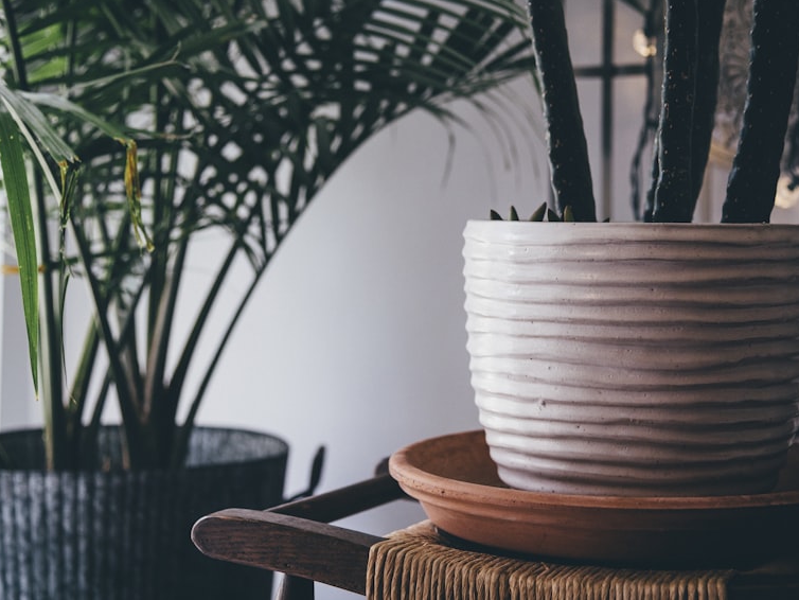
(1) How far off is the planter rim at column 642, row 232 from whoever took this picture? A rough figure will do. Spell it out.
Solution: Eighty-six centimetres.
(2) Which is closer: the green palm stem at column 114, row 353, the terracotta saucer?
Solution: The terracotta saucer.
